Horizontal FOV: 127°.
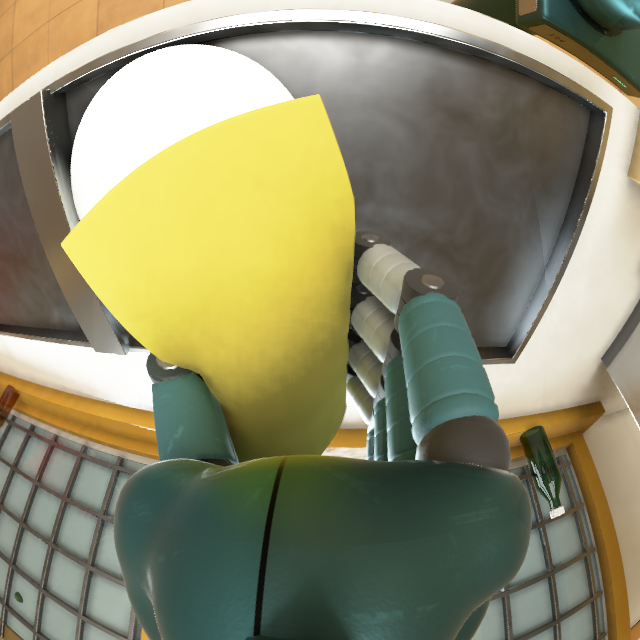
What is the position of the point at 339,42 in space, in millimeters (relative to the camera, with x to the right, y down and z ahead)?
(15, -215, 150)

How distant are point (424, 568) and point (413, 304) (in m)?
0.063

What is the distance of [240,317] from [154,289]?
2.6 centimetres

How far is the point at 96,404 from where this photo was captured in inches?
20.16

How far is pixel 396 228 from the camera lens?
258 mm

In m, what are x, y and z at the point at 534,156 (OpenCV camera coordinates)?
(0.208, -0.158, 0.193)

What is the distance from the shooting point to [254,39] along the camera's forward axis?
0.482 ft

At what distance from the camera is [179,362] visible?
8.6 centimetres

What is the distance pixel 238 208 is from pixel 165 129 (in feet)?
0.711

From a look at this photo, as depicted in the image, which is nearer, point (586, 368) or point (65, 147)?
point (65, 147)

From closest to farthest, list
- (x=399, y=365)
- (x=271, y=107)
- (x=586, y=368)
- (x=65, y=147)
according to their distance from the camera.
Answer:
1. (x=271, y=107)
2. (x=399, y=365)
3. (x=65, y=147)
4. (x=586, y=368)

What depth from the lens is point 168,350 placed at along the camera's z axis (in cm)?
8.2

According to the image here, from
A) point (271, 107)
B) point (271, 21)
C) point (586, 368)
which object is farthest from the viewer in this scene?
point (586, 368)

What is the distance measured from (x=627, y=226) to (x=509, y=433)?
46.2cm

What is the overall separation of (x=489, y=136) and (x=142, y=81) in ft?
0.996

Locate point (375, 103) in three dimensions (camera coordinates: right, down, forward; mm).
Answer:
(45, -174, 184)

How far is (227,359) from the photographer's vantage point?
0.081m

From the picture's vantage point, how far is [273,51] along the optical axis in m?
0.155

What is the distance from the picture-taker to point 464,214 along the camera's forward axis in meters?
0.243

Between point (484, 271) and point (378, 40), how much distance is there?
25.4 centimetres

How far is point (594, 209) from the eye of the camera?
0.223m

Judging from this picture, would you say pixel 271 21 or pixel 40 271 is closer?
pixel 271 21

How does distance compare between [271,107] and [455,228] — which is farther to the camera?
[455,228]
